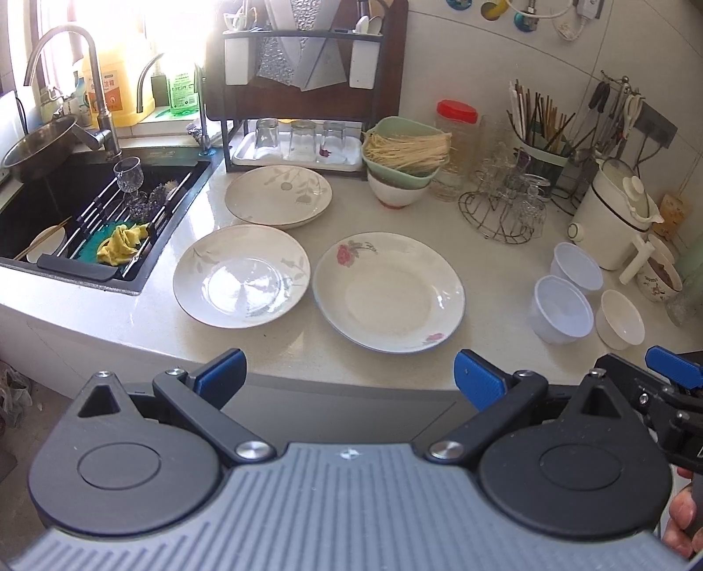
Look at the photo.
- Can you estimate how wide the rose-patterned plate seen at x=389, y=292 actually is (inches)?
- Approximately 8.3 inches
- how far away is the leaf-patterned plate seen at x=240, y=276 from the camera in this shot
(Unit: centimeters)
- Approximately 46.9 centimeters
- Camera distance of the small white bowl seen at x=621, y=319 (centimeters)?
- Approximately 48.3 centimeters
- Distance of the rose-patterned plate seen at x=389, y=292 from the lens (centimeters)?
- Approximately 47.4 centimeters
